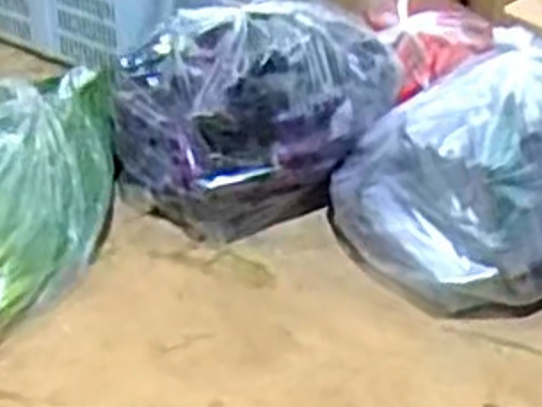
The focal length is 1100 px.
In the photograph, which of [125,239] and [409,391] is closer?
[409,391]

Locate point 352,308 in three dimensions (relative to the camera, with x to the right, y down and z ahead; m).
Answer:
(0.103, 0.132, 1.380)

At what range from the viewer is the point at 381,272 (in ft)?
4.626

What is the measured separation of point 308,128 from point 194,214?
187mm

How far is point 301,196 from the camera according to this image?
151.7cm

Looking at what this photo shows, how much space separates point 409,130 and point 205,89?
264 mm

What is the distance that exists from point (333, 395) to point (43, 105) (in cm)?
55.0

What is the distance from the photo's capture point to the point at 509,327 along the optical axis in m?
1.362

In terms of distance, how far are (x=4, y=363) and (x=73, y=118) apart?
1.233 ft

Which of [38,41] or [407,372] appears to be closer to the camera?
[407,372]

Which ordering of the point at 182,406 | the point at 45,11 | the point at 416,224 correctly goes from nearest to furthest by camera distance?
1. the point at 182,406
2. the point at 416,224
3. the point at 45,11

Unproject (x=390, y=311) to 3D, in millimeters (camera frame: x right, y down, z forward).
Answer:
(149, 136, 1373)

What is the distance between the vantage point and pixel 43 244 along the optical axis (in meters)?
1.329

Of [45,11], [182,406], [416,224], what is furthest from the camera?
[45,11]

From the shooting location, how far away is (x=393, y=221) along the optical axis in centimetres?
137.0

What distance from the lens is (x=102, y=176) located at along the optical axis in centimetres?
143.7

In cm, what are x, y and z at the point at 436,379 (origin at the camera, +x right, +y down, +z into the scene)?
(19.1, 20.3, 126.6)

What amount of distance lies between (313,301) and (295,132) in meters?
0.225

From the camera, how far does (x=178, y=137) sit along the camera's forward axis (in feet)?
4.671

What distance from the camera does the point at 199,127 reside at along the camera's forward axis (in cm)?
138.7

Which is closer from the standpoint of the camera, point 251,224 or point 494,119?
point 494,119

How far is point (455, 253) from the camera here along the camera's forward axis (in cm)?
132.3

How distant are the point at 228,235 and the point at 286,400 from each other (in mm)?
301
